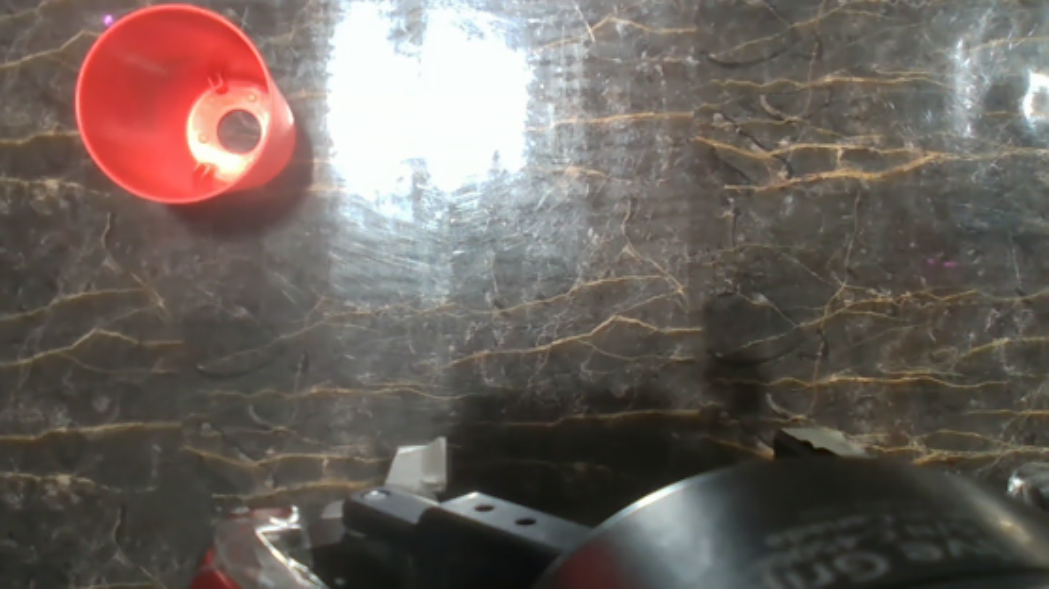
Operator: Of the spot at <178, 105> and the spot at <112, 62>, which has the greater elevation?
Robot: The spot at <112, 62>
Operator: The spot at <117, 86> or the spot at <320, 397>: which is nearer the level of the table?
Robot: The spot at <320, 397>
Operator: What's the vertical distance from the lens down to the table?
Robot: 424 mm
